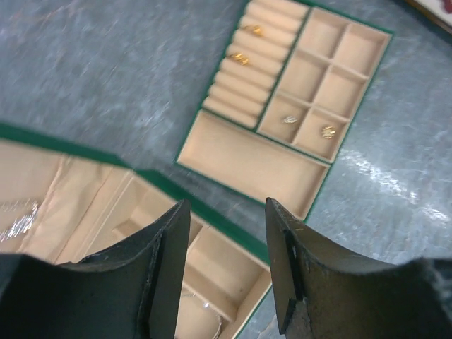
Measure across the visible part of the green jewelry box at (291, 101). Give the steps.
Real size ≈ 15.2 cm
Edges: (218, 68), (348, 128)
Size in pixels = √((348 - 218)² + (128 - 68)²) = 143 px
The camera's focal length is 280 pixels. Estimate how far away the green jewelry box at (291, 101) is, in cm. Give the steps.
Depth = focal length · real size / size in pixels = 280 · 15.2 / 143 = 29.8 cm
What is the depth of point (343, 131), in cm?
28.9
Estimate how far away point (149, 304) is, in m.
0.07
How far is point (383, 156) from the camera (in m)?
0.30
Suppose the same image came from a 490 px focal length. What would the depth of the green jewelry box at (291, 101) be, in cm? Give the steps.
Depth = focal length · real size / size in pixels = 490 · 15.2 / 143 = 52.1 cm
